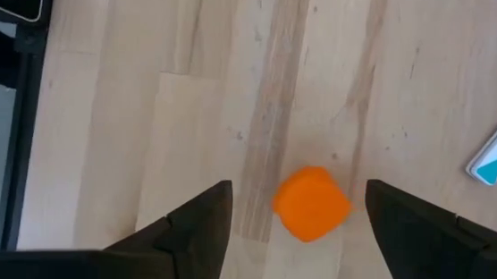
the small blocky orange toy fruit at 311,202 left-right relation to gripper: Right.
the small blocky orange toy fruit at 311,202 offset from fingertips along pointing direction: 4 centimeters.
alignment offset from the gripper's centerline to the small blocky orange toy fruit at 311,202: Right: 1 centimeter / down: 3 centimeters.
